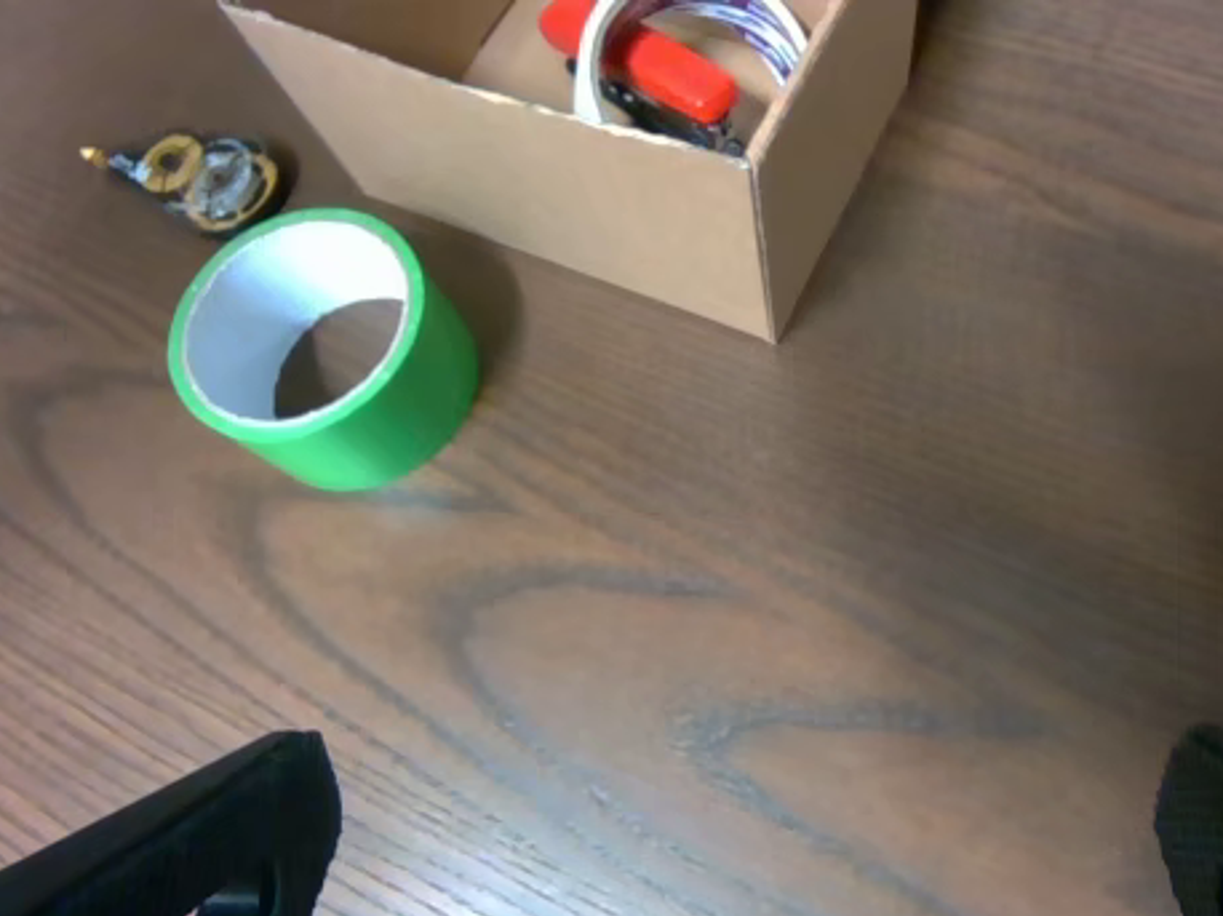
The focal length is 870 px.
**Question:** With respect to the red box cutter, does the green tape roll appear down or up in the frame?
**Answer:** down

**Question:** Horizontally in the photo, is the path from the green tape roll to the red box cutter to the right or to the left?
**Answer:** right

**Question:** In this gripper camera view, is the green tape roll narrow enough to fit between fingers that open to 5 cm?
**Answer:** no

